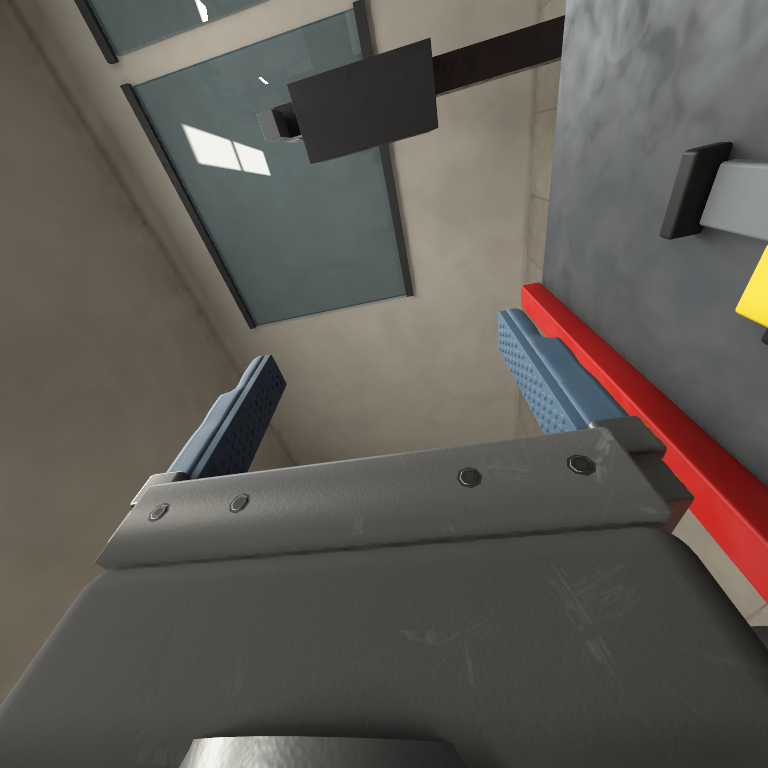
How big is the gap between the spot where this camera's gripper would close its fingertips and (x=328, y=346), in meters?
3.300

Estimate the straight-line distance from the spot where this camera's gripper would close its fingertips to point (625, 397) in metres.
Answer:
0.206

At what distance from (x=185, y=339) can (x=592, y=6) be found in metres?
3.324

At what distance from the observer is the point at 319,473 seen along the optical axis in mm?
70

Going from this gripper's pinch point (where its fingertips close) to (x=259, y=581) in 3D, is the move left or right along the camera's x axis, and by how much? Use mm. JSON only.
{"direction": "left", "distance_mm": 21}

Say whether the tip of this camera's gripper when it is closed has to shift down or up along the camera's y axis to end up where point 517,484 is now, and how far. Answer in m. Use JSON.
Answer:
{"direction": "down", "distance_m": 0.035}

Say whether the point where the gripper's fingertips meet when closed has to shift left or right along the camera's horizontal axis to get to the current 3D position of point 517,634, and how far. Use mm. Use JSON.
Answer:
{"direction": "right", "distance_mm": 18}

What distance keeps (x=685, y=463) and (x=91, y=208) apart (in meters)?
3.314

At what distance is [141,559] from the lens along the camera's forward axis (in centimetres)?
6.3

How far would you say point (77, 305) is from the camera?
2.010m

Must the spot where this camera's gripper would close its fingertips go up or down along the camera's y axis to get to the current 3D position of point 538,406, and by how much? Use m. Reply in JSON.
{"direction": "down", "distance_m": 0.024}

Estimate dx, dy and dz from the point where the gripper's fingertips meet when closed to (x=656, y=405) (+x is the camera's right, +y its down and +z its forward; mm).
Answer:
(198, 32, 69)

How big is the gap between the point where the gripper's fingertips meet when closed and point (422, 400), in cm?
370.0

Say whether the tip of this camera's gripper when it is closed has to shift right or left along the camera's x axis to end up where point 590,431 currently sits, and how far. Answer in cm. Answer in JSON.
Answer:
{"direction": "right", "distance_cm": 4.3}

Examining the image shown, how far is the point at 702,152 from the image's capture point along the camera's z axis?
6.20 inches

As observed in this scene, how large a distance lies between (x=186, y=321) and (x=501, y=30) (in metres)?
3.246

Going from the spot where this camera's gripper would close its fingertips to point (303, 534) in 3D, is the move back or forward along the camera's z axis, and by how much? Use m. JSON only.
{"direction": "back", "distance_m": 0.094}

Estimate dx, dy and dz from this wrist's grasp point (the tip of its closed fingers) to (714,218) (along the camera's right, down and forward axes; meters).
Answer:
(0.177, -0.072, 0.010)

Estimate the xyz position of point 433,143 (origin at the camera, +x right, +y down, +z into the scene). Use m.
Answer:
(0.369, -1.793, 2.292)

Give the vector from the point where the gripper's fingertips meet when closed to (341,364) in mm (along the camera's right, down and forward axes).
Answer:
(-485, -206, 3360)
